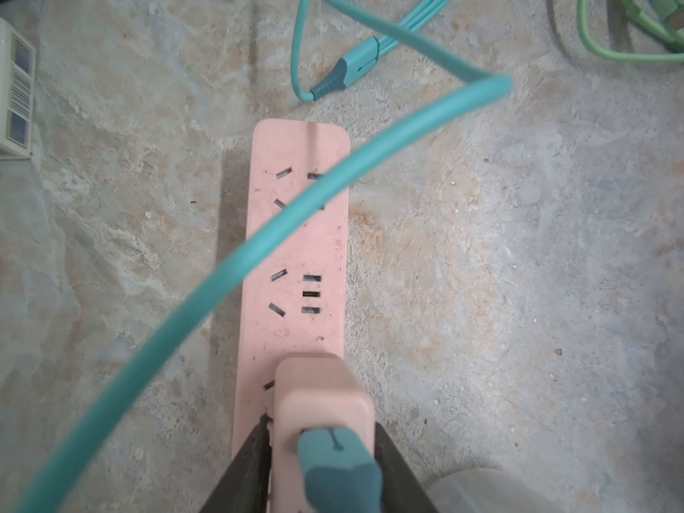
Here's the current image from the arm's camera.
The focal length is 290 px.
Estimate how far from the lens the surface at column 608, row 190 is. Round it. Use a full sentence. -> Relative to the camera, the surface at column 608, row 190 sits at a depth of 7 in.
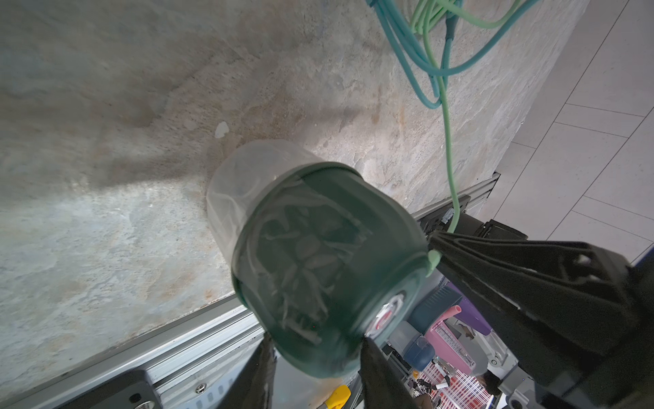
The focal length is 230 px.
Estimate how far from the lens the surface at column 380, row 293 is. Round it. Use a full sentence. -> Relative to the camera, the surface at column 380, row 293 sits at a depth of 3 in.
